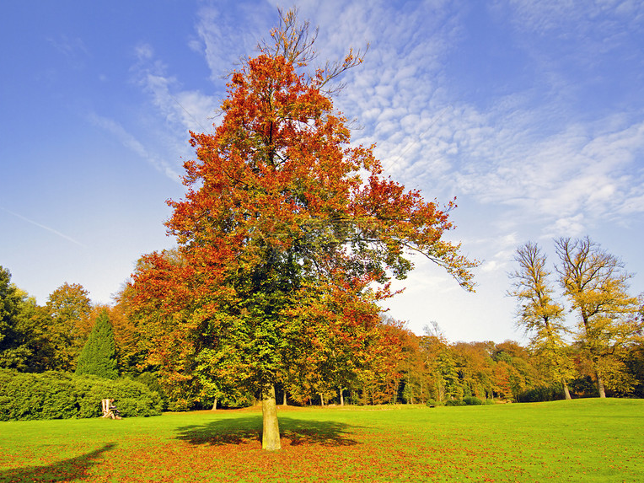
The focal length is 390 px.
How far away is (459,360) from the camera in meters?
72.6

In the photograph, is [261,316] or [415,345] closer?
[261,316]

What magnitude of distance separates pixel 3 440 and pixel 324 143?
17379 millimetres

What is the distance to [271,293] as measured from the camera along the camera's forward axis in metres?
13.5

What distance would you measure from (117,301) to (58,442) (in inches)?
1787

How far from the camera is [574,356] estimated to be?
146 ft

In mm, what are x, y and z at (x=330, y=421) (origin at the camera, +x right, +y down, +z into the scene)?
(637, 13346, 28741)

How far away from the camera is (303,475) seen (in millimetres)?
10489

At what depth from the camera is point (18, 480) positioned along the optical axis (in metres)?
9.38

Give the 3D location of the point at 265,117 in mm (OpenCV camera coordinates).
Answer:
(-2115, -4592, 14239)

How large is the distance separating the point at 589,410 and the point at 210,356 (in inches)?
1391

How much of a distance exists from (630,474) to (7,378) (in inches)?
1301

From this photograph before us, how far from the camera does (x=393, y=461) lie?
1264cm

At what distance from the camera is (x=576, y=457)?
1293 centimetres

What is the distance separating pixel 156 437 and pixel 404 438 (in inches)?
462

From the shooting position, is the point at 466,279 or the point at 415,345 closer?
the point at 466,279

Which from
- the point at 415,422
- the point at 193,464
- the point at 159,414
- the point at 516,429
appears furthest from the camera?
the point at 159,414

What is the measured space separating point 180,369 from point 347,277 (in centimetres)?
691

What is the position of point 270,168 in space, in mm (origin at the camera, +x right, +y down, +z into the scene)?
(-1858, -2622, 13720)

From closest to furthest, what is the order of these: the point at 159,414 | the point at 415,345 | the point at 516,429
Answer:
the point at 516,429, the point at 159,414, the point at 415,345

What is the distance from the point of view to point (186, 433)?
19989 millimetres

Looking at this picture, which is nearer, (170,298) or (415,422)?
(170,298)

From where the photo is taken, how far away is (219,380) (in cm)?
1252
